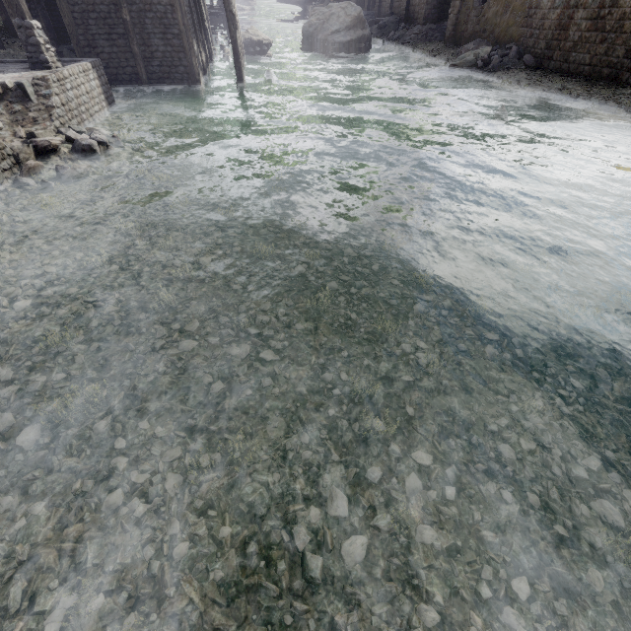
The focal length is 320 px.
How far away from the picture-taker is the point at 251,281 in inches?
229

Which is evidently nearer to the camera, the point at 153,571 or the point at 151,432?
the point at 153,571

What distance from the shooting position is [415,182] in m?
9.51

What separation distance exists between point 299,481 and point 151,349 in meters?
2.79

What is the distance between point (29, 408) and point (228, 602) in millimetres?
3168

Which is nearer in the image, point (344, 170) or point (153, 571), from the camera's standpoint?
point (153, 571)

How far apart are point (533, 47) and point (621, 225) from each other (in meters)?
18.3

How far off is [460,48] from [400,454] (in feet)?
98.9

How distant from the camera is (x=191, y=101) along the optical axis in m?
15.7

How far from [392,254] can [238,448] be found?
192 inches

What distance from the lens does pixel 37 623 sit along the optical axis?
2525 mm

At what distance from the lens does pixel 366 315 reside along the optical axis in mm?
5273

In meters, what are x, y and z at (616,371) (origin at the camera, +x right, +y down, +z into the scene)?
(4.41, 0.82, 4.62)

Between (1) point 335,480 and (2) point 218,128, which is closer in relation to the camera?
(1) point 335,480

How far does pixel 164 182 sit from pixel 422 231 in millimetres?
6971

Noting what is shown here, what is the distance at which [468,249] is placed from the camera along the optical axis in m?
6.91

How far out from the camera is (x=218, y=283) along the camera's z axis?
5.72 metres

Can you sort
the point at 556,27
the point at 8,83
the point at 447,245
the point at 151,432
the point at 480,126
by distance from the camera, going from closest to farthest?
the point at 151,432 → the point at 447,245 → the point at 8,83 → the point at 480,126 → the point at 556,27

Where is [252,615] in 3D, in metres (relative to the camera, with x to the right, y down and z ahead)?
(-0.52, 2.51, 2.63)

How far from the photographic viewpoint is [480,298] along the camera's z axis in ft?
18.8

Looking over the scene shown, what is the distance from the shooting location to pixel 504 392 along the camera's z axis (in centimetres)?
431

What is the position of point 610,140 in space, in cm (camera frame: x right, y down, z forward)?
(1077, -638, 1151)

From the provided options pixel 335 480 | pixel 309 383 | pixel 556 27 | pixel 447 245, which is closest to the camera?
pixel 335 480
